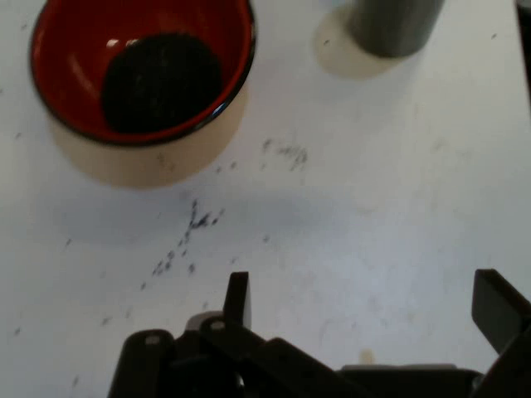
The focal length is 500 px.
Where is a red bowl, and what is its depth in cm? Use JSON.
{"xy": [140, 71], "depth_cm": 39.5}
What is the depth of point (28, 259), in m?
0.359
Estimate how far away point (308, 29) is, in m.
0.406
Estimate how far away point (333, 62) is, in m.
0.395
